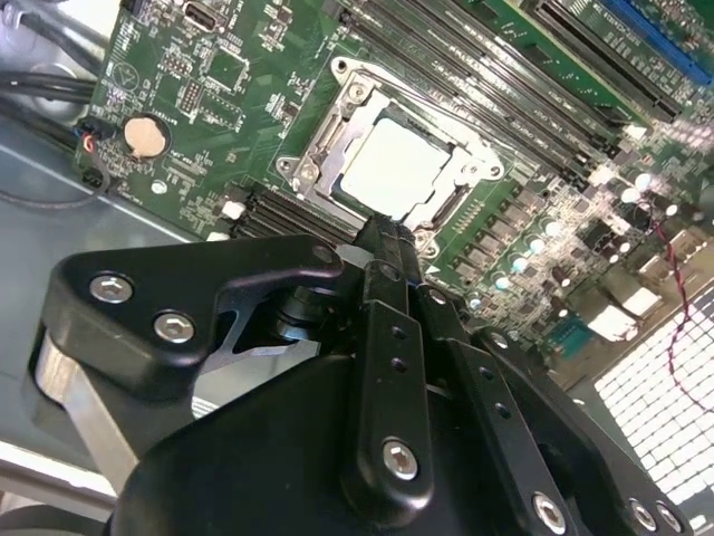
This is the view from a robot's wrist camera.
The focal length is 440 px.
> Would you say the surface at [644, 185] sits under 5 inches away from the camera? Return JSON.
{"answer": false}
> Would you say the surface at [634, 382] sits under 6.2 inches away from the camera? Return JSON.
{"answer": false}
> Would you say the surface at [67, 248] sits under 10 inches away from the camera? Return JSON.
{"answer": true}
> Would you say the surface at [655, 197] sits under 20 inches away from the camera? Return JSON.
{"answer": true}
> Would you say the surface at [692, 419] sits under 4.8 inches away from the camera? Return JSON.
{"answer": false}
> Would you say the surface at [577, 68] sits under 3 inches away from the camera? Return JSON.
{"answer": false}
